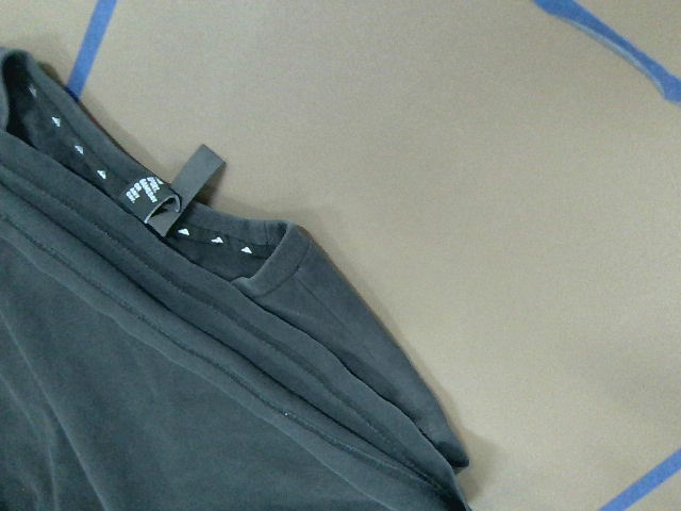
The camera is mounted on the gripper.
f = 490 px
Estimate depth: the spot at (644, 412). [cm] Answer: Approx. 26.9 centimetres.
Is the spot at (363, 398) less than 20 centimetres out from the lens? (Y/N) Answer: N.
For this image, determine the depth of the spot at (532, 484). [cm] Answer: Approx. 29.7 centimetres.
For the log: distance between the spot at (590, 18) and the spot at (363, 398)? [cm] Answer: Approx. 22.9 centimetres.
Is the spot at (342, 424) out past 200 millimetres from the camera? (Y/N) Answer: Y.
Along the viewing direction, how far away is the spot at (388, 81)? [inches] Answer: Approx. 9.5 inches.
